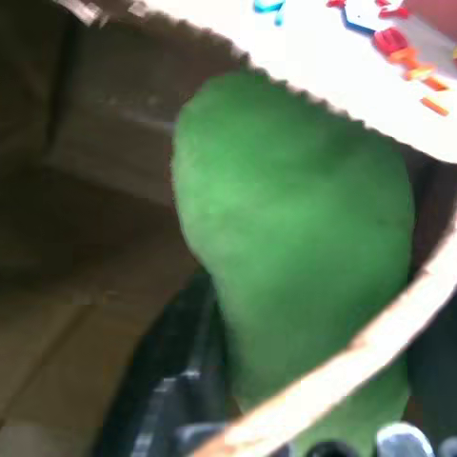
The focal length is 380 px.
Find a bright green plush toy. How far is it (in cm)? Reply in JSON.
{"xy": [295, 248], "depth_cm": 6.6}
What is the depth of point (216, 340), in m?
0.066
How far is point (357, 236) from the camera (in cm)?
6.8
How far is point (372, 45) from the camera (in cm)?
38.5
